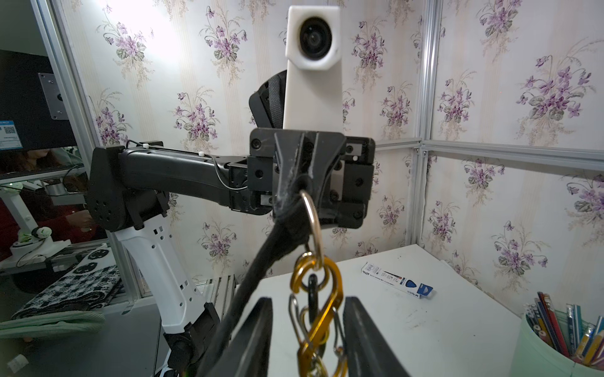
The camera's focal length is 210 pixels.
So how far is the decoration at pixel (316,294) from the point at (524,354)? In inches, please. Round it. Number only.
18
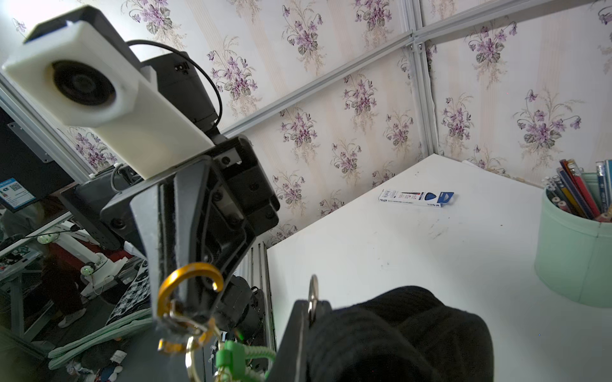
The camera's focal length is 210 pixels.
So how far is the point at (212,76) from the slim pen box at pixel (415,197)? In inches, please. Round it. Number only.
26
